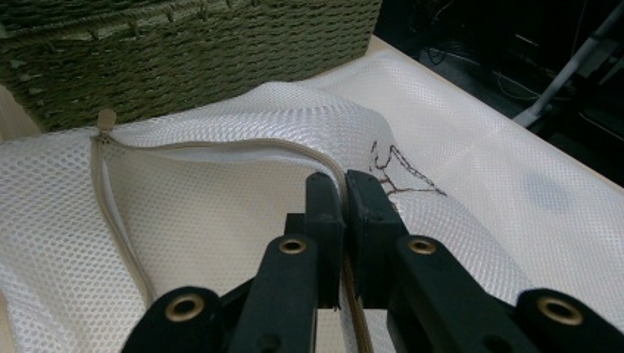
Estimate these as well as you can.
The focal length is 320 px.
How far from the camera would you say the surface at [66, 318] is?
19.2 centimeters.
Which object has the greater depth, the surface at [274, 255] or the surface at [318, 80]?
The surface at [318, 80].
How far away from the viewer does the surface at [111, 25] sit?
21.8 centimeters.
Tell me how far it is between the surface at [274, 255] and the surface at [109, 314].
18.7 centimeters.
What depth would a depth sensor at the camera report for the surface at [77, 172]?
20.8 centimeters.
